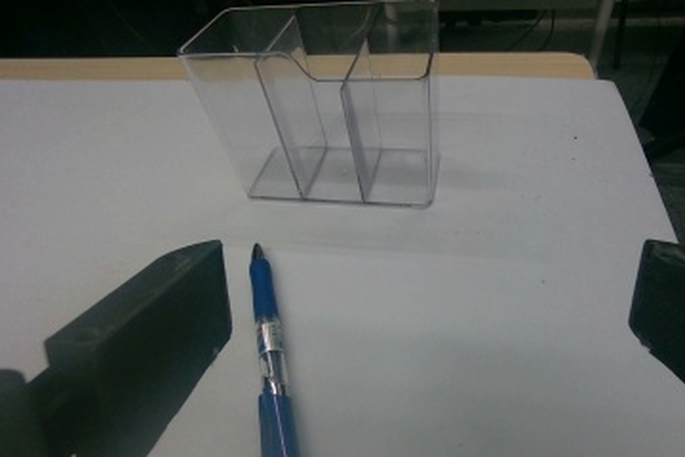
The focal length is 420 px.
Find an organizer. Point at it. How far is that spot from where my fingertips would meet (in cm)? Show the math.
Where the fingertips would meet: pixel (422, 252), depth: about 11.2 cm
Organizer: pixel (335, 59), depth: about 24.3 cm
Ahead = object depth - fingertip depth = 24.3 - 11.2 = 13.1 cm
Right of the fingertips: about -4.0 cm
Down from the fingertips: about -10.5 cm
Total distance = sqrt(ahead^2 + right^2 + down^2) = sqrt(13.1^2 + (-4.0)^2 + (-10.5)^2) = 17.3 cm
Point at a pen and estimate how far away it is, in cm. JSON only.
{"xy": [278, 437], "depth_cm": 16.7}
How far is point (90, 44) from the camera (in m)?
1.364
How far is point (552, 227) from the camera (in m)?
0.239
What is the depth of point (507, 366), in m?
0.185
